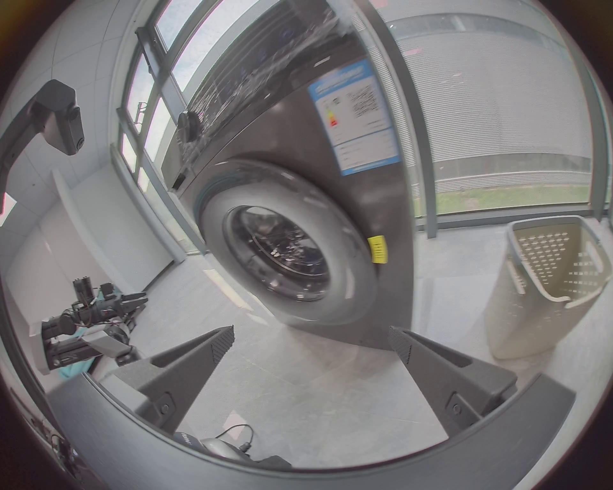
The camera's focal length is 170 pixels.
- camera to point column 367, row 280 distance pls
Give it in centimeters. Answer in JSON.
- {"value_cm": 29}
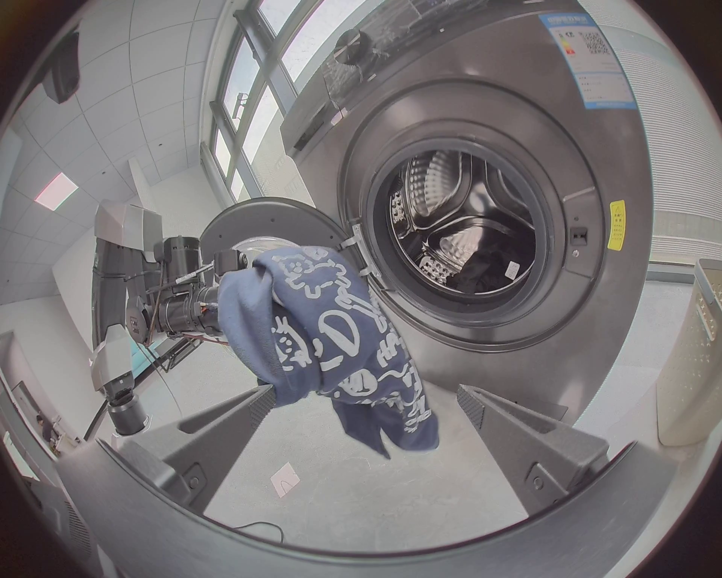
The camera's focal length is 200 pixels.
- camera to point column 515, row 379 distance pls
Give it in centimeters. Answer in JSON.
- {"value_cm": 31}
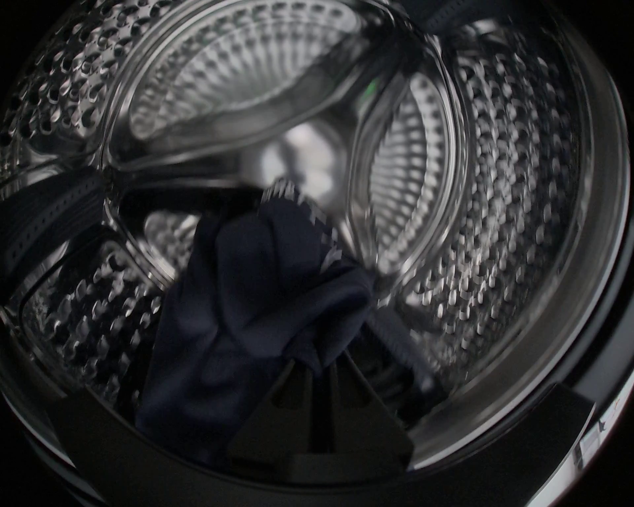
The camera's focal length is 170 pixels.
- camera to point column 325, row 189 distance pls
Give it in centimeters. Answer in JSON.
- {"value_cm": 16}
